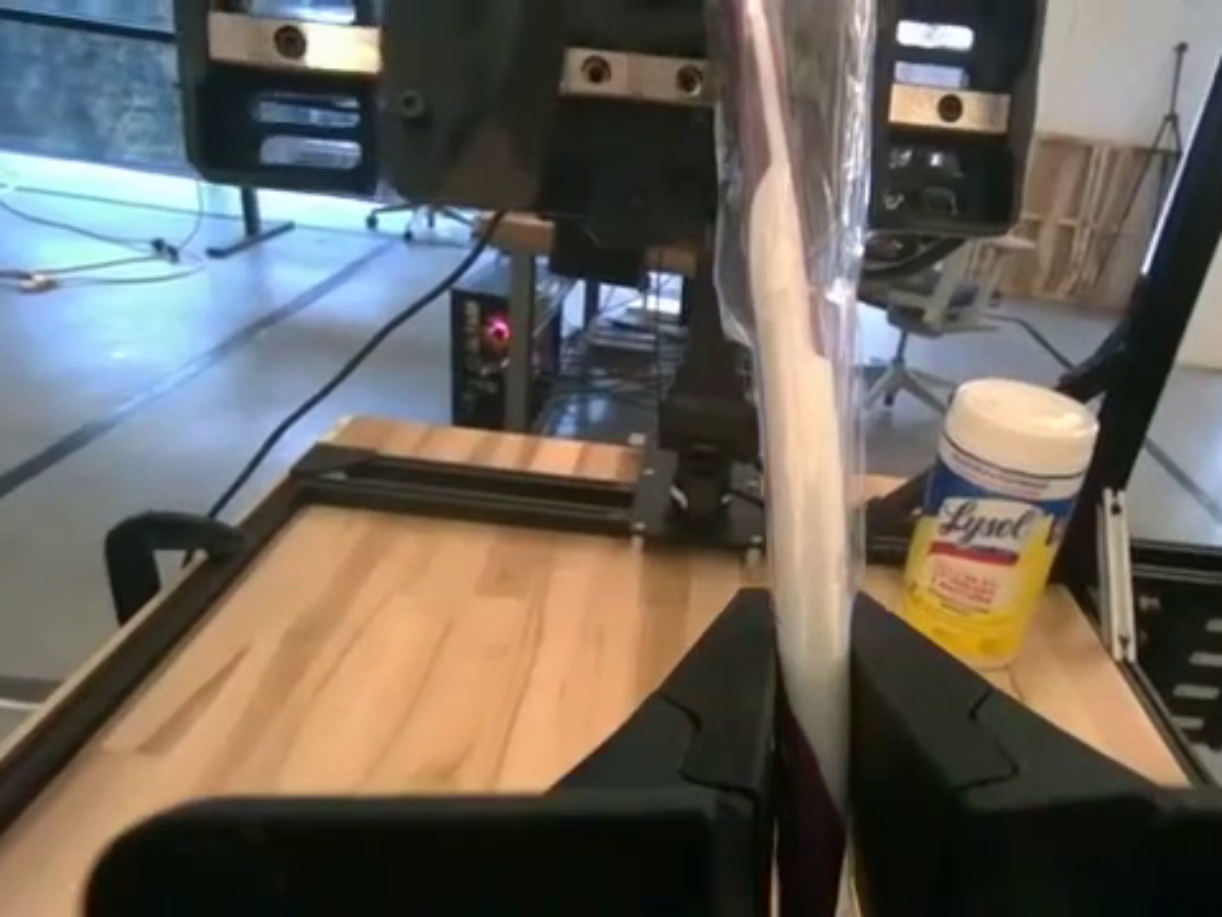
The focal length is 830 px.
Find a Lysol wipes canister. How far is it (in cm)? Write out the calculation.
Location: (1019, 431)
Endpoints: (925, 499), (1058, 544)
Apparent size = sqrt((1058 - 925)^2 + (544 - 499)^2) = 140 px
Actual size ≈ 10.2 cm
Distance = focal length * actual size / apparent size = 830 * 10.2 / 140 = 60.5 cm
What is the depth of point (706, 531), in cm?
76.6
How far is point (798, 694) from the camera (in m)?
0.08
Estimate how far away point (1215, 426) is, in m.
3.85
